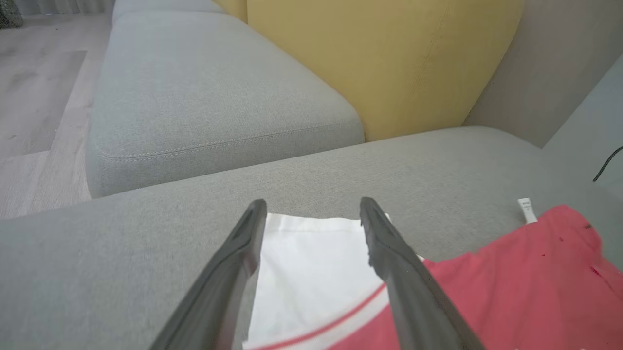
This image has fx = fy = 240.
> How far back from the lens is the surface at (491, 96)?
24.8 inches
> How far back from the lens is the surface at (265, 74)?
22.8 inches
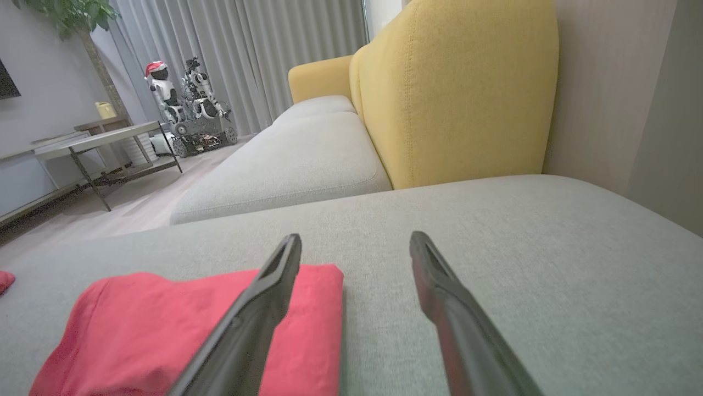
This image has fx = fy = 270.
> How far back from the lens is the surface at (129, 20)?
117.7 inches
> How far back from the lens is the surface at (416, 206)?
15.1 inches
